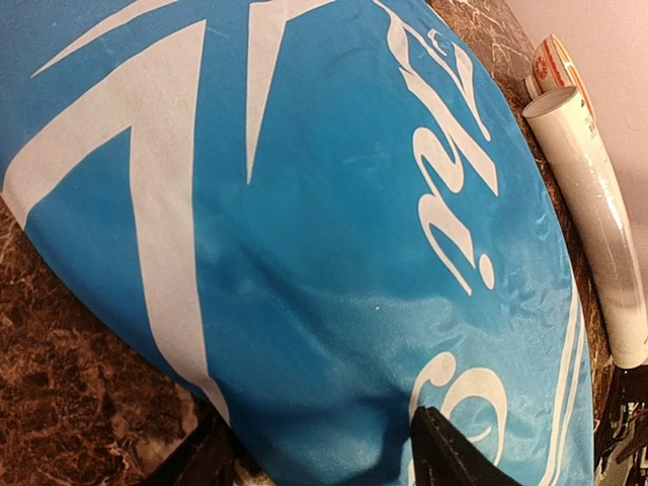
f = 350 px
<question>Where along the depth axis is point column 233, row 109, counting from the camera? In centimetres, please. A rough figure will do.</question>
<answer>10</answer>
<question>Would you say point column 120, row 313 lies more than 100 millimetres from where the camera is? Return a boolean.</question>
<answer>False</answer>
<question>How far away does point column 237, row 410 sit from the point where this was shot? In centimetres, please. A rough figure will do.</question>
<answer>8</answer>
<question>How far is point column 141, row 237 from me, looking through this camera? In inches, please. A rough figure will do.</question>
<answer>3</answer>
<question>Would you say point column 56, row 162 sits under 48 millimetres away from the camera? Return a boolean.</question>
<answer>False</answer>
